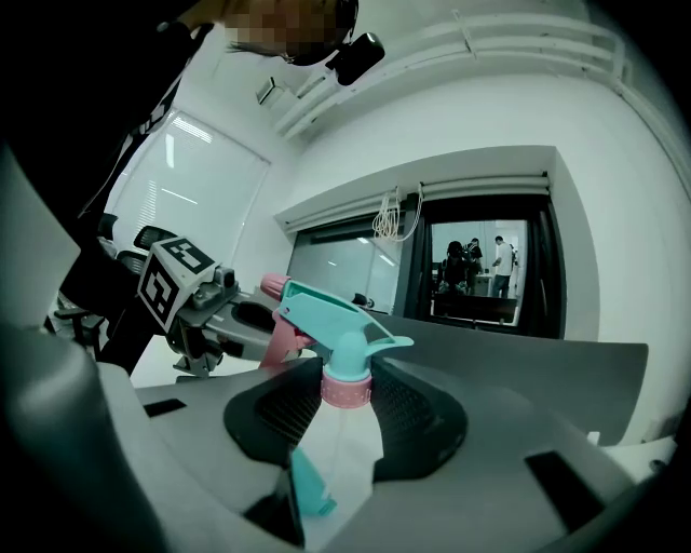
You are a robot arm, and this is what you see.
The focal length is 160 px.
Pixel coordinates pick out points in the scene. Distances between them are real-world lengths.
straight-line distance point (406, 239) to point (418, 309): 16 inches
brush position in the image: Brush not visible
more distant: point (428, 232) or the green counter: No green counter in this image
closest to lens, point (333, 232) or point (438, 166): Point (438, 166)
